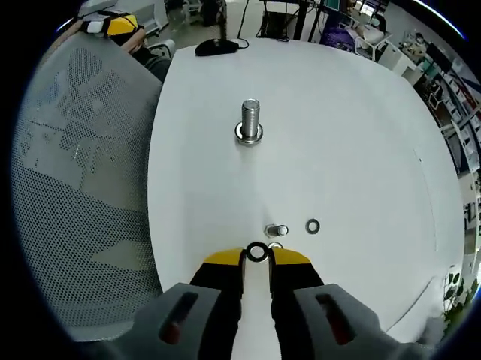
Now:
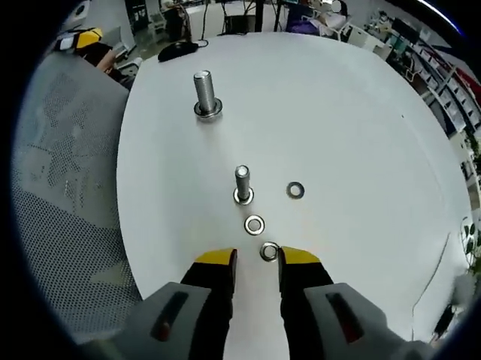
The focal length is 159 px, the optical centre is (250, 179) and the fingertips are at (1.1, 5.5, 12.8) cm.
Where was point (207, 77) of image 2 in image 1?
[255, 109]
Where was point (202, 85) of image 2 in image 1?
[249, 115]
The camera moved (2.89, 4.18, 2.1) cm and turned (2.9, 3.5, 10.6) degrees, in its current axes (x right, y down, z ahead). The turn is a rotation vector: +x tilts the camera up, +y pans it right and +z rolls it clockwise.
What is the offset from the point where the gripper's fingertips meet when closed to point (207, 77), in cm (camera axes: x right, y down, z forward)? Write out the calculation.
Same point in image 1: (255, 109)
Lens distortion: too large to triangulate
Estimated depth ~ 13.6 cm
Right of the camera ~ -4.6 cm
Down from the camera ~ -10.6 cm
Offset = (right, down, depth) - fingertips = (-4.6, -10.6, 13.6) - (1.1, 5.5, 12.8) = (-5.7, -16.1, 0.8) cm
If I closed now, would that point be between the fingertips? no
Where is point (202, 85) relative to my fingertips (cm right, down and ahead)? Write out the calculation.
Same point in image 1: (249, 115)
Lens distortion: too large to triangulate
Estimated depth ~ 14.2 cm
Right of the camera ~ -5.2 cm
Down from the camera ~ -10.0 cm
Offset = (right, down, depth) - fingertips = (-5.2, -10.0, 14.2) - (1.1, 5.5, 12.8) = (-6.3, -15.5, 1.4) cm
If I closed now, would that point be between the fingertips? no
